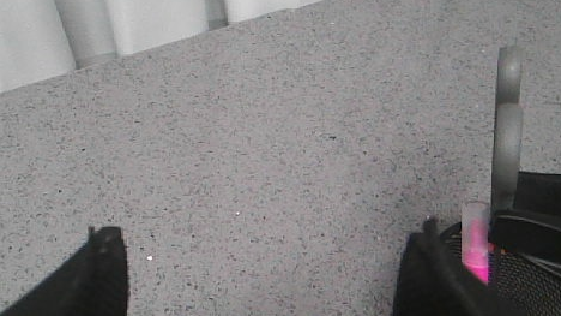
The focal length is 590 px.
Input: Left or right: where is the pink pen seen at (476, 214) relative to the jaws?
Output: right
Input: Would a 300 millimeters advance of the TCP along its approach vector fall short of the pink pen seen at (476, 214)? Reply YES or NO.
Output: NO
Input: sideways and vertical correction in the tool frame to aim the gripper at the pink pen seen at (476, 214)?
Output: right 95 millimeters, down 68 millimeters
